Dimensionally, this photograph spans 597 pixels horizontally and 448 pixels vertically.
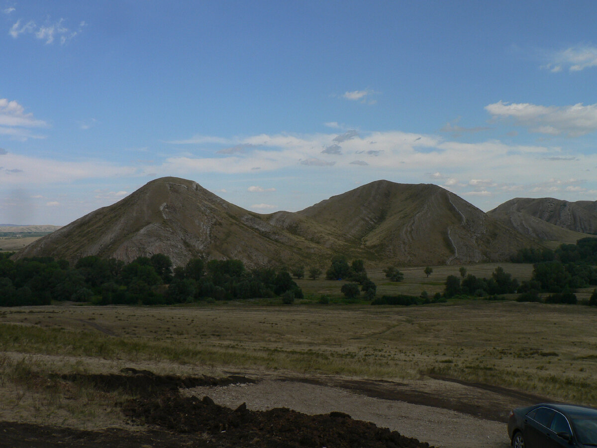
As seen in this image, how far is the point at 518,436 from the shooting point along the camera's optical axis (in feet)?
35.6

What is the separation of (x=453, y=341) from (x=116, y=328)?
34.2 m

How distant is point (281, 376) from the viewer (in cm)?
1894

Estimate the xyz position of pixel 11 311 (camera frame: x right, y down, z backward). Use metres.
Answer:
(-36.87, 11.20, -54.16)

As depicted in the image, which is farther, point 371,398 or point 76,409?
point 371,398

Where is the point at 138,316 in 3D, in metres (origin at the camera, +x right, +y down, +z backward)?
(-19.44, 11.24, -51.12)

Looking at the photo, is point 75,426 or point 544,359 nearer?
point 75,426

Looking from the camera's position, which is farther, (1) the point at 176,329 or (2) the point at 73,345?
(1) the point at 176,329

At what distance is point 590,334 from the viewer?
4800 centimetres

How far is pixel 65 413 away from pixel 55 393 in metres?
1.47

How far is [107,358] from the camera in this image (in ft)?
61.9

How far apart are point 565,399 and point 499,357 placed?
15.4 meters

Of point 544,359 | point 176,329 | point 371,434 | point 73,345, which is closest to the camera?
point 371,434

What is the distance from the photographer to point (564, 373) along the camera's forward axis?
2689 centimetres

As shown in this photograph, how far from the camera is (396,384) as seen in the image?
19297 mm

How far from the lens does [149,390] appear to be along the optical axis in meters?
13.8

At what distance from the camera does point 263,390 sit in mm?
15844

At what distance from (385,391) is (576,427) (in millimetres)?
9266

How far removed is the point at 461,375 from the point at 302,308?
51713 millimetres

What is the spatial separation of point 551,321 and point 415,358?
36750mm

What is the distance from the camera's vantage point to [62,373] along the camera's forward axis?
14.1m

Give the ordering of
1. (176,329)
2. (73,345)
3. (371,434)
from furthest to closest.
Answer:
1. (176,329)
2. (73,345)
3. (371,434)

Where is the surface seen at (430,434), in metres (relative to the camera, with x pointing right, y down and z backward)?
(3.87, 6.16, -12.36)
